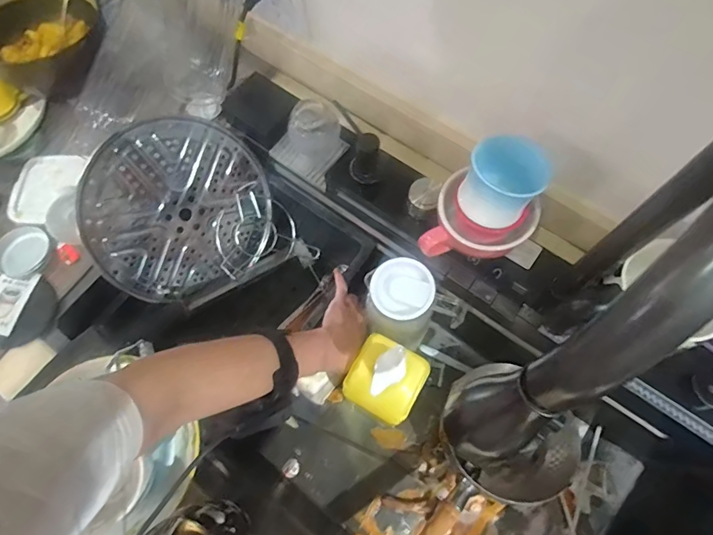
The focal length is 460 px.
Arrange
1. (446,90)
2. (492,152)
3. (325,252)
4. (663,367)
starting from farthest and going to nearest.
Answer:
(325,252), (446,90), (663,367), (492,152)

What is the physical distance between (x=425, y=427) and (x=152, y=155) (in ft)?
1.731

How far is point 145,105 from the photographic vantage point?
0.608 m

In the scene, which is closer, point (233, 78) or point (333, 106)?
point (333, 106)

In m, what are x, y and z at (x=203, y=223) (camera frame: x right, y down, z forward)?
(-0.211, -0.060, 0.632)

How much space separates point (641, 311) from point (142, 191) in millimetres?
565

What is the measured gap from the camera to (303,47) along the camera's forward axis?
62.6 cm

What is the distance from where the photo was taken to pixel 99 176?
1.784 ft

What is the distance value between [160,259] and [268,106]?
0.265 meters

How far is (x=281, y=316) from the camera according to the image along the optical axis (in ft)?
2.200

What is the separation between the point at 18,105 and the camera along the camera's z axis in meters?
0.622

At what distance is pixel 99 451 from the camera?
243 millimetres

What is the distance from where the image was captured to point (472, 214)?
18.14 inches

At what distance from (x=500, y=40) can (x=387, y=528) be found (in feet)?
2.071

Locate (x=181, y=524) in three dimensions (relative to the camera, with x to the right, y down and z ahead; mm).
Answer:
(-178, 262, 463)

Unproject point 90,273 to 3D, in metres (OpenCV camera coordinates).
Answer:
(-0.330, 0.007, 0.570)

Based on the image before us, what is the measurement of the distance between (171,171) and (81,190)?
4.14 inches

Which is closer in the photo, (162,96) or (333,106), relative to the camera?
(333,106)

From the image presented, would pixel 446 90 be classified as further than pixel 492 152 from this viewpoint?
Yes

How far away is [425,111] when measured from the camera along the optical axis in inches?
22.88

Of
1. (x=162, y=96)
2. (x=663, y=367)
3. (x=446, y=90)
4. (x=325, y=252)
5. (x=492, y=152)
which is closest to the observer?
(x=492, y=152)

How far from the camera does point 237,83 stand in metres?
0.644

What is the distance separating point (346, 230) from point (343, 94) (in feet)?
0.609
